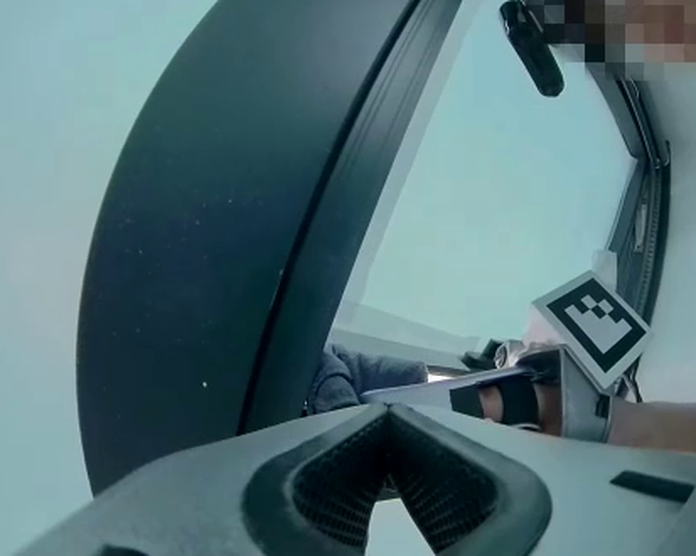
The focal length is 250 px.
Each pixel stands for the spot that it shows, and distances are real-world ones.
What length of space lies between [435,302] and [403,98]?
1.064 feet

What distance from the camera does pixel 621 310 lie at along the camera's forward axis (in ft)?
0.363

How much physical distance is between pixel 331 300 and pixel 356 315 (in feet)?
0.761

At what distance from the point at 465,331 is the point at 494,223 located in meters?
0.204

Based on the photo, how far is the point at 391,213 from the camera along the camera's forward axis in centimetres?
32.8

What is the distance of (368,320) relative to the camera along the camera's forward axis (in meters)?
0.366

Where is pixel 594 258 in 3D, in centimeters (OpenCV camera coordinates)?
(67.1, -5.6, 51.0)

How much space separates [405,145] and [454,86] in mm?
125

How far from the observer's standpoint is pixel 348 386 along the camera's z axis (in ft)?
0.484

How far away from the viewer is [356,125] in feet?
0.366

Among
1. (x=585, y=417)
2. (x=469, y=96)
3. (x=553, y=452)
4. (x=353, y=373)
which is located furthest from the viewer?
(x=469, y=96)

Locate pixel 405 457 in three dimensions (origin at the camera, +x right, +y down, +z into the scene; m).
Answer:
(0.020, 0.070, 0.085)

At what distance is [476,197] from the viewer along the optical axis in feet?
1.177

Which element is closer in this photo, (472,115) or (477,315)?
(472,115)

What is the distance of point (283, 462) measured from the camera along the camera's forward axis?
0.064 metres

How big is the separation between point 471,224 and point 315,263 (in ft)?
1.101

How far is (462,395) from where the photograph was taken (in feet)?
0.408

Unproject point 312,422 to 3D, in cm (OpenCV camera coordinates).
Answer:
(-1.4, 5.4, 8.9)

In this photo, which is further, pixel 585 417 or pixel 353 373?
pixel 353 373

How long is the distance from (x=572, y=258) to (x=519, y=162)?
0.321m

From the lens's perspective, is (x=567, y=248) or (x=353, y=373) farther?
(x=567, y=248)

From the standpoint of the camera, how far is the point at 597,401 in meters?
0.092

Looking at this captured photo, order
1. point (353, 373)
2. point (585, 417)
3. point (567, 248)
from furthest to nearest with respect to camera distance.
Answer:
point (567, 248) → point (353, 373) → point (585, 417)
